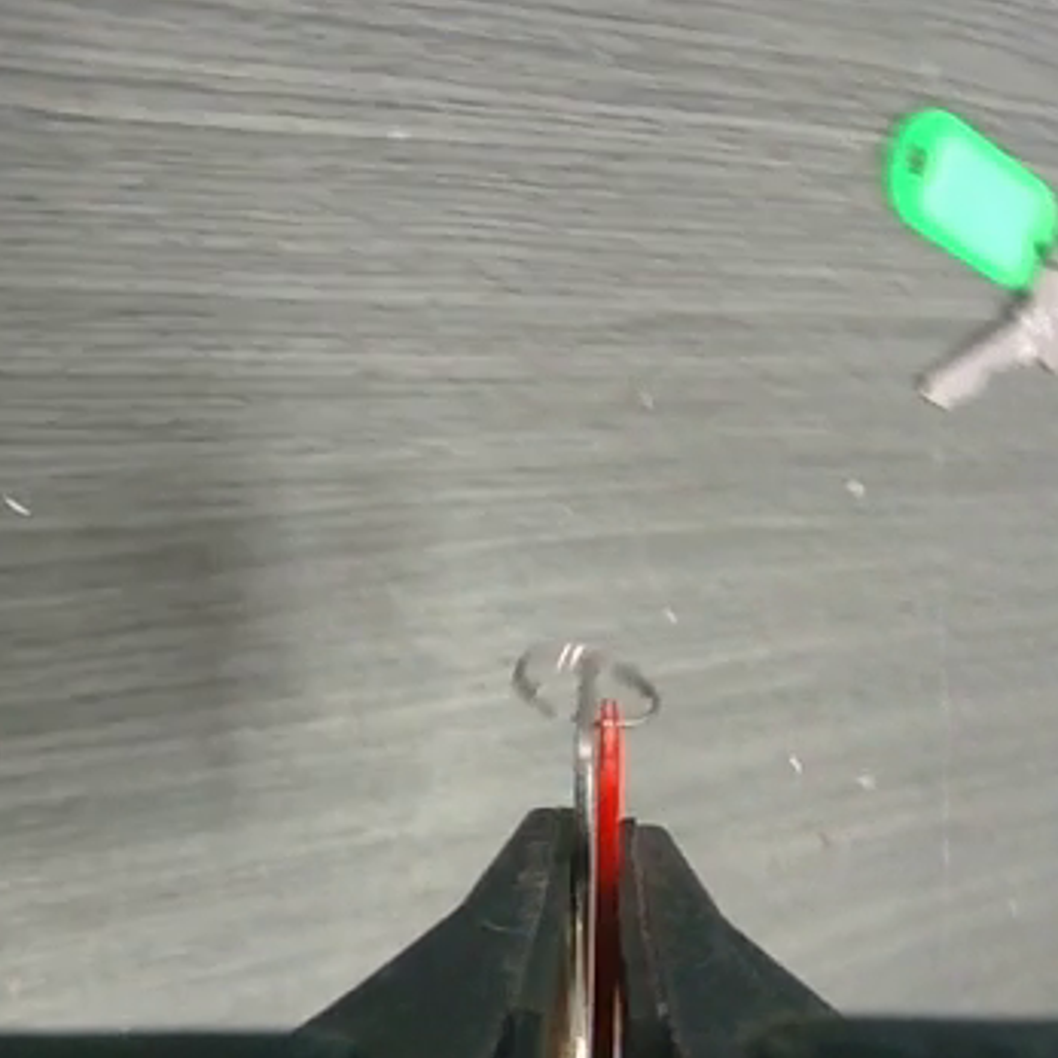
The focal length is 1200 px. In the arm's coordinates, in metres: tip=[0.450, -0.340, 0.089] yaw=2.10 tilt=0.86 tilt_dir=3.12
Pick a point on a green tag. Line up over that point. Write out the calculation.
Green tag: at (968, 196)
Going straight down, the gripper lands at: (403, 748)
Gap right in the image ≈ 0.114 m
Gap up in the image ≈ 0.100 m
Image right, in the arm's axes = (cos(yaw), sin(yaw)) = (cos(2.10), sin(2.10)) = (-0.505, 0.863)
Image up, in the arm's axes = (-sin(yaw), cos(yaw)) = (-0.863, -0.505)
Move = gap right × image right + gap up × image up = 0.114 × (-0.505, 0.863) + 0.100 × (-0.863, -0.505) = (-0.144, 0.048) m
Goal = tip + move = (0.450, -0.340) + (-0.144, 0.048) = (0.306, -0.292) m
Length of the move = √((-0.144)² + 0.048²) = 0.152 m
Lined up before moving (within 0.02 m)? 0.152 ≥ 0.02, so no
